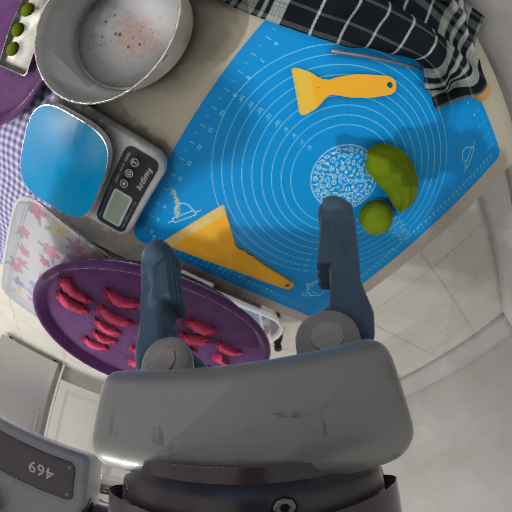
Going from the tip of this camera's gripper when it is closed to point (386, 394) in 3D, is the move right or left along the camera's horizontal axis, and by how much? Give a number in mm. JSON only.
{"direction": "right", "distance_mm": 29}

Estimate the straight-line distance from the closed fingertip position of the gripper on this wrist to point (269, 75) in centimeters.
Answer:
21.3

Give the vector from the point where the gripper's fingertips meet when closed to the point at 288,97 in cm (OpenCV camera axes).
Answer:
(4.3, -16.8, 11.9)

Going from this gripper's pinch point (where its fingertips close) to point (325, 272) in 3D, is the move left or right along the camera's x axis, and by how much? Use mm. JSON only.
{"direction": "right", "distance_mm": 31}

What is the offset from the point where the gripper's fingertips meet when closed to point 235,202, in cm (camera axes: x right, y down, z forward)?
(-2.2, -6.2, 21.0)

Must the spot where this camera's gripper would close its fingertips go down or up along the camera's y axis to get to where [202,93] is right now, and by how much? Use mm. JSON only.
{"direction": "up", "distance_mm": 171}

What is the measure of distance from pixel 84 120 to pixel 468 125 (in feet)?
1.68

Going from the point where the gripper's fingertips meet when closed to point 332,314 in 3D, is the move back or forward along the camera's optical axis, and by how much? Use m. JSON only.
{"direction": "back", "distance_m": 0.054}

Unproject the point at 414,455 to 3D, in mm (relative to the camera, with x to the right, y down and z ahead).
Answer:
(1379, 1736, 1359)

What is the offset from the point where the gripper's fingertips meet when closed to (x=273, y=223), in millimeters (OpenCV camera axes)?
(31, -36, 237)

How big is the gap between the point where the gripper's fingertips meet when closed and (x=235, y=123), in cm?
19.9

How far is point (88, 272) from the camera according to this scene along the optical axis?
1.186 ft

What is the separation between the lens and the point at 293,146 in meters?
0.28

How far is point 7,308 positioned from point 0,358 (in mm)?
557

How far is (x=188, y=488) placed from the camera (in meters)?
0.03

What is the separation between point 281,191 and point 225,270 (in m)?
0.17

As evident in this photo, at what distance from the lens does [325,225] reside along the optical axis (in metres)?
0.10

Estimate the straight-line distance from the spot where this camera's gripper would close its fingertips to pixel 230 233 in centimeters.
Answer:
24.4

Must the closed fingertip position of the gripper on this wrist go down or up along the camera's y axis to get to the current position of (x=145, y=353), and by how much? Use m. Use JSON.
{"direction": "down", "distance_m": 0.043}

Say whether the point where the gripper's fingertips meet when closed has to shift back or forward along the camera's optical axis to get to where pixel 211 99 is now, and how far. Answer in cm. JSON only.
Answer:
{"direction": "forward", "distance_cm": 11.7}
